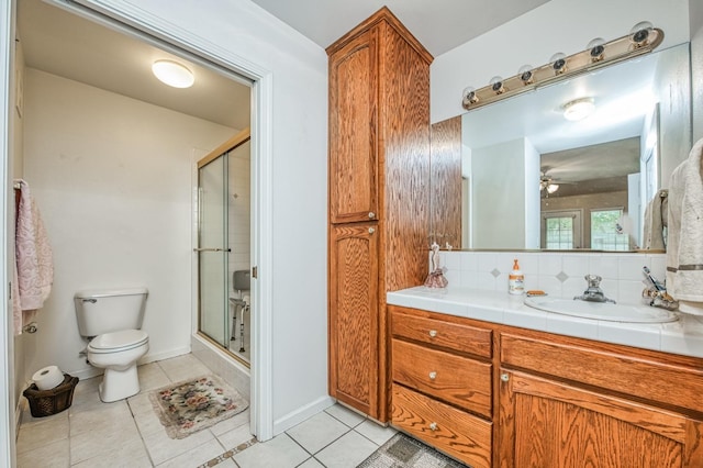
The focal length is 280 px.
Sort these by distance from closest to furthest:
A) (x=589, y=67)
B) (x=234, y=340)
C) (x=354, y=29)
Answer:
(x=589, y=67)
(x=354, y=29)
(x=234, y=340)

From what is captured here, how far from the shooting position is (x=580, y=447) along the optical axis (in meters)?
1.00

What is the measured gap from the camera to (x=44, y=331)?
2100mm

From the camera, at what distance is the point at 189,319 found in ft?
9.22

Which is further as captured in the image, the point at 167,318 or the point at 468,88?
the point at 167,318

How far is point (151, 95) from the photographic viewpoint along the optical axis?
8.09 feet

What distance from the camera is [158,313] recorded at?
8.66 ft

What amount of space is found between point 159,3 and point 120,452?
219 cm

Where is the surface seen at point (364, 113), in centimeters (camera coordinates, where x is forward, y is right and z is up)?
(167, 8, 72)

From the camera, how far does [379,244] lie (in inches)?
62.7

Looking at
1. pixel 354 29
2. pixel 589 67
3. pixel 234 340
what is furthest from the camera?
pixel 234 340

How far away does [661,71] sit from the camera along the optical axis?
126cm

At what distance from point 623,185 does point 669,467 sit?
44.6 inches

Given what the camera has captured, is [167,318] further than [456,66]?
Yes

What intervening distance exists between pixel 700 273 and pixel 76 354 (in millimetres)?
3563

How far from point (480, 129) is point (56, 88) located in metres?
3.19

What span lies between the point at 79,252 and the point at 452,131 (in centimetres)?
302

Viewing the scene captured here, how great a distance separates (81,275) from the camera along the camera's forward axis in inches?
89.4

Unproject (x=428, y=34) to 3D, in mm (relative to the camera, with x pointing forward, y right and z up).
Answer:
(1760, 486, 1252)

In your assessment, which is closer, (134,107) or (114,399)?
(114,399)

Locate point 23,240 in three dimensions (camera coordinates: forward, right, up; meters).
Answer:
(1.35, -1.57, -0.03)

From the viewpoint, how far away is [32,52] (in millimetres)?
1899

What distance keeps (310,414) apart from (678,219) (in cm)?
196
